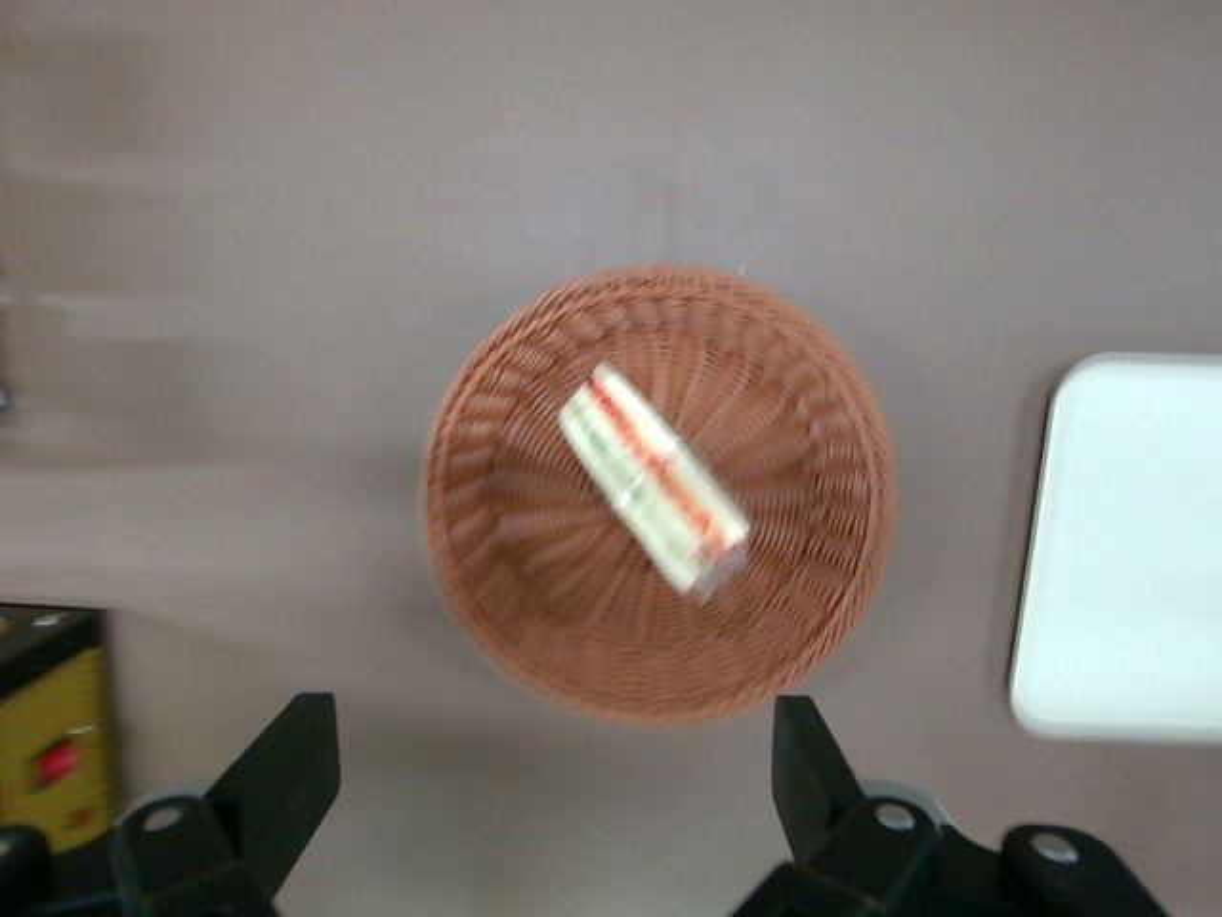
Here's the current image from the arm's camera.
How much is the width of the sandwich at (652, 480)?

Approx. 54 mm.

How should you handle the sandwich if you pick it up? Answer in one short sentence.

Grip it gently across its narrow sides so that it isn't squashed.

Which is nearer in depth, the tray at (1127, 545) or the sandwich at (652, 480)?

The sandwich.

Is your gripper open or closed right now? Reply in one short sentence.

My gripper is open.

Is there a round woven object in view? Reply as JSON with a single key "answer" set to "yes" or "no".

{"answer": "yes"}

